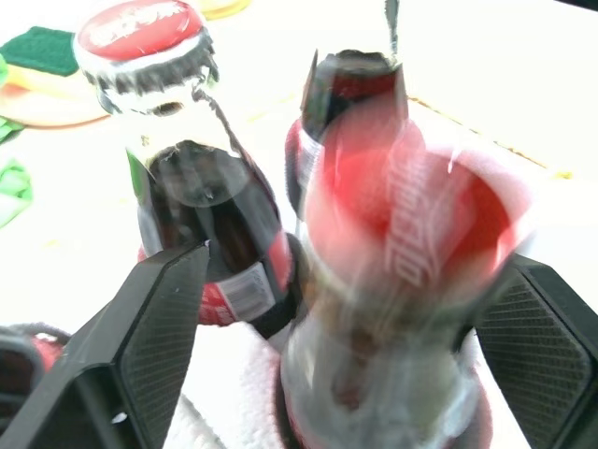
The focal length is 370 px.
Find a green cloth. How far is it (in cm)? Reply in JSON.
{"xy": [15, 181], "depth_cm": 28.8}
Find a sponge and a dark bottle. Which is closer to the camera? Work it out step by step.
Sponge: at (44, 49), depth ≈ 35.0 cm
Dark bottle: at (146, 51), depth ≈ 8.0 cm
Comparison: 8.0 < 35.0
Closer: dark bottle
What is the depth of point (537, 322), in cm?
7.0
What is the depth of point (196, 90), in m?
0.089
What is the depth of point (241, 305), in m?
0.140
